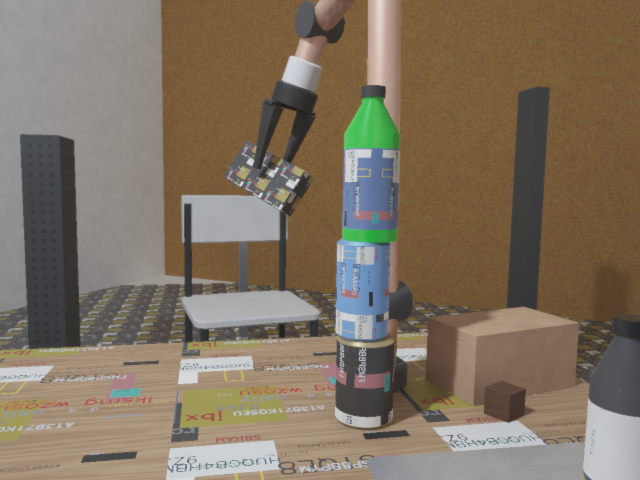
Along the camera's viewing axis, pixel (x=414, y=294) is 427 cm out.
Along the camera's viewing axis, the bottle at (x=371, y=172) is 66 cm out.
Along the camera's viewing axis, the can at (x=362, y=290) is 67 cm out.
